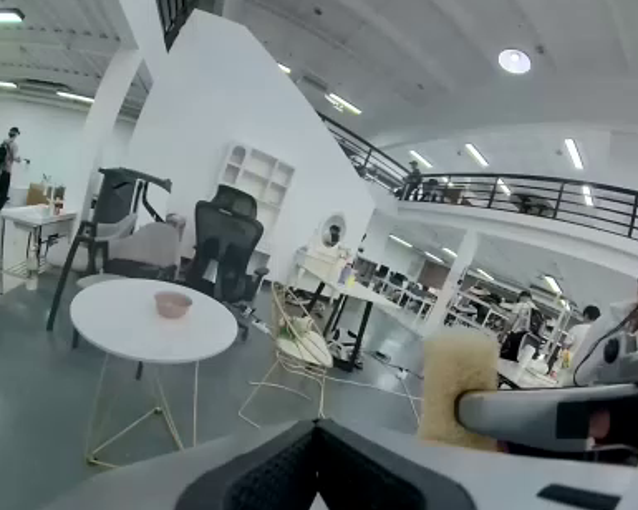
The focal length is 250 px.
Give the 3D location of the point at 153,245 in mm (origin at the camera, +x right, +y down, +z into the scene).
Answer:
(-1038, -84, 1400)

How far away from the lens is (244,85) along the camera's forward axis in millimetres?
3220

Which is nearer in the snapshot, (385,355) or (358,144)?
(385,355)

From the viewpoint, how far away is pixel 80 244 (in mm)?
1107

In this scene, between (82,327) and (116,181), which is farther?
(116,181)

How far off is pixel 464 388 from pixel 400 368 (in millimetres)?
2867

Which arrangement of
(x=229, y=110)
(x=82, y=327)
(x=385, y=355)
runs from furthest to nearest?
1. (x=229, y=110)
2. (x=385, y=355)
3. (x=82, y=327)

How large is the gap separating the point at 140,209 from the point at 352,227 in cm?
325.1

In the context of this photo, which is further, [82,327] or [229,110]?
[229,110]

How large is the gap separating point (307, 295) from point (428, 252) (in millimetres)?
3605

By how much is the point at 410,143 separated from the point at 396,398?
19.708ft

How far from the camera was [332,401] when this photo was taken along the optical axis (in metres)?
1.60

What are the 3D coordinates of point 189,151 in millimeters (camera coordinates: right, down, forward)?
(-1720, -1448, 3090)

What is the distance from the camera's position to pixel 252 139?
3.41m

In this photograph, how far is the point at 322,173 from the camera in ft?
12.99

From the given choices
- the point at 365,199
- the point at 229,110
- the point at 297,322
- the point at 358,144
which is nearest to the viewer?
the point at 297,322

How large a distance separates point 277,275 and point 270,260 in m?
0.28

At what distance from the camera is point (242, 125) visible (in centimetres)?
331.5

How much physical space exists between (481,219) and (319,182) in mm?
3092

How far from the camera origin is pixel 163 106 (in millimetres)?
2854

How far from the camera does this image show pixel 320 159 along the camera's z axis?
3909mm

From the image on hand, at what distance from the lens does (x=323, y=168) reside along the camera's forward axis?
396.5cm

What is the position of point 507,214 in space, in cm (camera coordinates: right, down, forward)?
(320.0, -78.0, 373.1)
